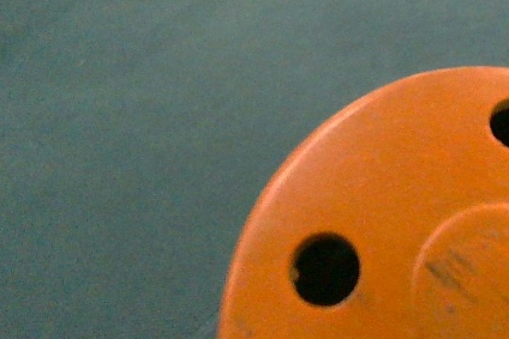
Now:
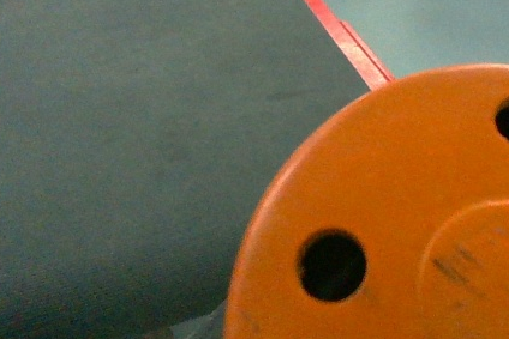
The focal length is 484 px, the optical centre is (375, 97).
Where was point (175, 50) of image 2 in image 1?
hidden
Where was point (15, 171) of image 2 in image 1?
hidden
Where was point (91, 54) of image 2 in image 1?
[336, 84]
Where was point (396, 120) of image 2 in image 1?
moved
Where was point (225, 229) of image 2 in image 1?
out of view
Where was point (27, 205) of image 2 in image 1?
hidden
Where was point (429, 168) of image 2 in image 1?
moved
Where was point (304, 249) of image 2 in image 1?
on the gripper
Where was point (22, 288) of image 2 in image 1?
out of view
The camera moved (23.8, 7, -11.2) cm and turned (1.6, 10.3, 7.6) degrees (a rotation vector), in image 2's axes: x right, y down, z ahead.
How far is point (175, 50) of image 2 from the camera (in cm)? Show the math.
Match in image 1: hidden, so can't triangulate
Depth by eye ~ 65.8 cm
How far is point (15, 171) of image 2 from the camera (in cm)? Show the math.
Match in image 1: hidden, so can't triangulate
Depth by eye ~ 43.3 cm
